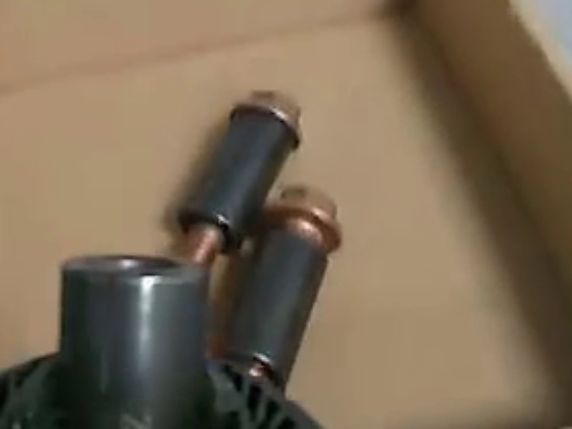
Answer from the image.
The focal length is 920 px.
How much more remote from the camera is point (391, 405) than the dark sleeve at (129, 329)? about 10.0 cm
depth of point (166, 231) about 24.0 cm
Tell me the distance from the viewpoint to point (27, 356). about 21.8 cm
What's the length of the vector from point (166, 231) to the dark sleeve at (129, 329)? about 13.1 cm
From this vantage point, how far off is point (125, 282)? about 11.0 cm
